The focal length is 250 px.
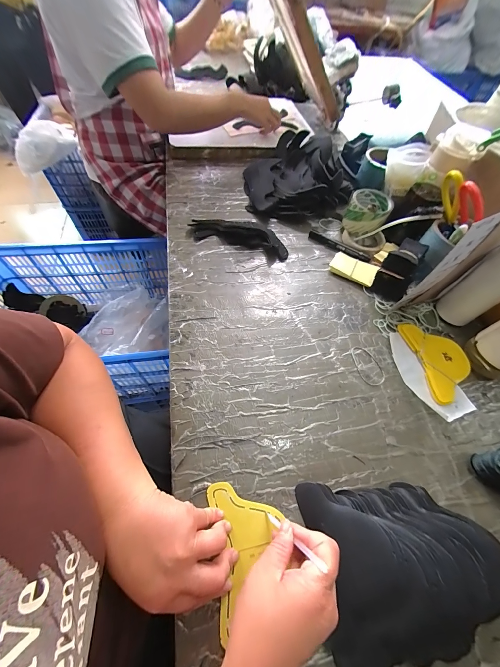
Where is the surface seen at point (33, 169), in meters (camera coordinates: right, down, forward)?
(-0.886, -0.672, 1.043)

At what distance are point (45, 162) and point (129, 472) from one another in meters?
1.31

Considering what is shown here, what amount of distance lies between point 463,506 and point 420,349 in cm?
22.5

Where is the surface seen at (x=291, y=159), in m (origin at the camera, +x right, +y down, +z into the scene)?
(0.111, -0.458, 0.673)

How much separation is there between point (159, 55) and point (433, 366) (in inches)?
38.07

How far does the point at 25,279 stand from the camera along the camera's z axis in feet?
2.66

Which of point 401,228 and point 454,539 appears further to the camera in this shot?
point 401,228

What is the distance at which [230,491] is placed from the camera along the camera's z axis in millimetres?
314

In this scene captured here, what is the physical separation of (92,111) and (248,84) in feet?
2.31

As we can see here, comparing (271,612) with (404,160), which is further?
(404,160)

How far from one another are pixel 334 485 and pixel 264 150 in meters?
0.83

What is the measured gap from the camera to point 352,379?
41.1 centimetres

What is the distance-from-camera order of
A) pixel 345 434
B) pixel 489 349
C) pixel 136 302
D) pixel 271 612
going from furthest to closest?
1. pixel 136 302
2. pixel 489 349
3. pixel 345 434
4. pixel 271 612

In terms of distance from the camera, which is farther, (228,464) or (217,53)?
(217,53)

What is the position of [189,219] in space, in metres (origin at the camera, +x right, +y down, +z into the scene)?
(-0.133, -0.253, 0.563)

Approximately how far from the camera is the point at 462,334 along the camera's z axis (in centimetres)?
47.4

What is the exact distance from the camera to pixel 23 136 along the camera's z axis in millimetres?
959

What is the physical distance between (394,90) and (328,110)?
0.30 metres

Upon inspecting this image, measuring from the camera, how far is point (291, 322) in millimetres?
459

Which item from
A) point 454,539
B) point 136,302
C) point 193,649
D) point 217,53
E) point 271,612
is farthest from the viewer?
point 217,53

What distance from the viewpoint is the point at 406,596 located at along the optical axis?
251 mm

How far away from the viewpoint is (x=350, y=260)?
53.7 cm

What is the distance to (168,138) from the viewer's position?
657 mm
